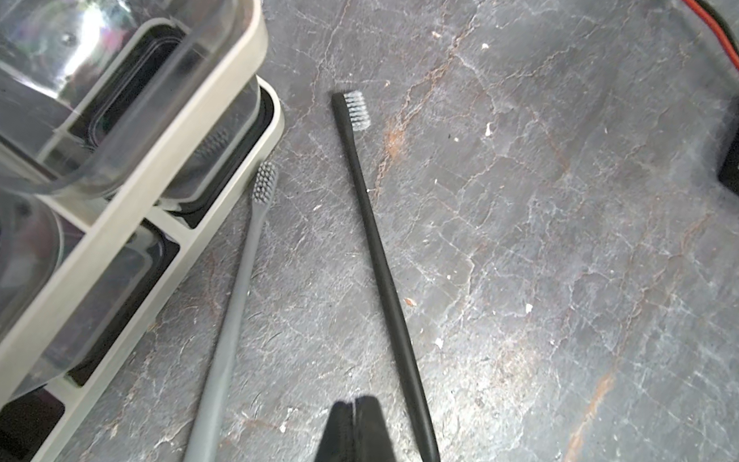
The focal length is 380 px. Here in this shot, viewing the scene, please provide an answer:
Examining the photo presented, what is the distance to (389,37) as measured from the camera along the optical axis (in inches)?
8.38

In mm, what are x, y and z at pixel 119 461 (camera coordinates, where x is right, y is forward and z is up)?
(-117, 179, -100)

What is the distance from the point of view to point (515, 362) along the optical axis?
21.2cm

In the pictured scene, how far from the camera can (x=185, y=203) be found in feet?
0.563

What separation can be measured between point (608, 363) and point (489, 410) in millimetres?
73

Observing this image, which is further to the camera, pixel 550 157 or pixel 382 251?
pixel 550 157

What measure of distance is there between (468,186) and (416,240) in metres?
0.042

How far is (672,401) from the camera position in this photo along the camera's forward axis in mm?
225

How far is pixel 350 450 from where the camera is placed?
0.077 meters

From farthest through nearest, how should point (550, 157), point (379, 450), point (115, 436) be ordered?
point (550, 157) → point (115, 436) → point (379, 450)

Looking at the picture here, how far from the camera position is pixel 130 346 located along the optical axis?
0.176m

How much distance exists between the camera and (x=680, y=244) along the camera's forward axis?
23.3 centimetres

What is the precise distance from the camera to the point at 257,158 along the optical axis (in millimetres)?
183

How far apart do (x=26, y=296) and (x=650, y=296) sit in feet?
0.920

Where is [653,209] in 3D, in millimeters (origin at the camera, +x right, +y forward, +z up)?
(166, 232, 12)

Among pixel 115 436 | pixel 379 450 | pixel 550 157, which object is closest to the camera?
pixel 379 450

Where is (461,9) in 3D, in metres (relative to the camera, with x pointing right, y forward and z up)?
(0.054, 0.221, 0.123)

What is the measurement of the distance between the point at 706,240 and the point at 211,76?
282 millimetres

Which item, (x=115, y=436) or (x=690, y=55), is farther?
(x=690, y=55)

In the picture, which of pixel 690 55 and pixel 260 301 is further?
pixel 690 55

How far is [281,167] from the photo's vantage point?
0.650 feet

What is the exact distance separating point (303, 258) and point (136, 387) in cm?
9.7
